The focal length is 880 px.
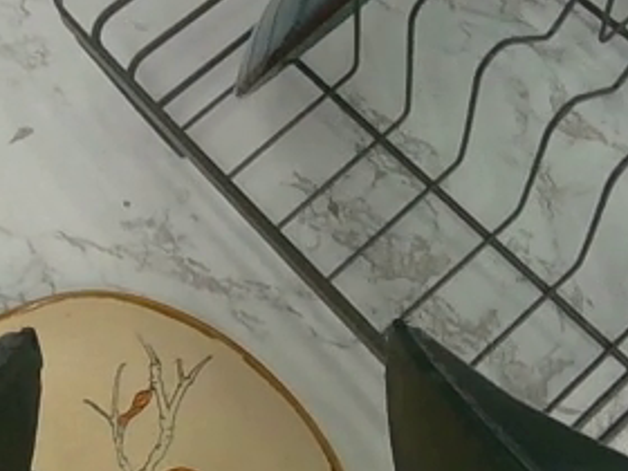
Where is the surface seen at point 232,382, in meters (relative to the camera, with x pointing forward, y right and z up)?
(0.333, -0.032, -0.056)

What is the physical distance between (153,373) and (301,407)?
6.1 centimetres

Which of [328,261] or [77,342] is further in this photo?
[328,261]

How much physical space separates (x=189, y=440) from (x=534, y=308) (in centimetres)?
14.8

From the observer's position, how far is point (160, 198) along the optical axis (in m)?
0.382

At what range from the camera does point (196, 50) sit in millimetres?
409

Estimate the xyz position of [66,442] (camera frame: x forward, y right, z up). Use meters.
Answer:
(0.334, -0.097, -0.081)

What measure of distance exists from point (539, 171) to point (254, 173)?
122 mm

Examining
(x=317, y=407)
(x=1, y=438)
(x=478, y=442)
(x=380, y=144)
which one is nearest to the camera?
(x=478, y=442)

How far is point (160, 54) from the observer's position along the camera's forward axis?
408 millimetres

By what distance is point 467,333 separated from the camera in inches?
14.27

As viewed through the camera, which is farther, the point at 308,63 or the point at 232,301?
the point at 308,63

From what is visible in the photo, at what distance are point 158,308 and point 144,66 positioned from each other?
0.129m

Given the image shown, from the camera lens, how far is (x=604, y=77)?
1.328 ft

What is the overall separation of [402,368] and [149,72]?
0.973ft

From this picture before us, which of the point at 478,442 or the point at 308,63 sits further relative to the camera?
the point at 308,63

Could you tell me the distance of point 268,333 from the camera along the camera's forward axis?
362mm

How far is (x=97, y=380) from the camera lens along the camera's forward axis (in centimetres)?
34.0

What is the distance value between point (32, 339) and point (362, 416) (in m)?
0.224

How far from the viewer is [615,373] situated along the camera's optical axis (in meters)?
0.358

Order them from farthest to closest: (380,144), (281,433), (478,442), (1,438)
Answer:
(380,144) > (281,433) > (1,438) > (478,442)

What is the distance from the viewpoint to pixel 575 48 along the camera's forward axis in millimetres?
410

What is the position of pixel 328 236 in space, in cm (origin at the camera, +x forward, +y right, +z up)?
(37.7, 0.5, 0.0)
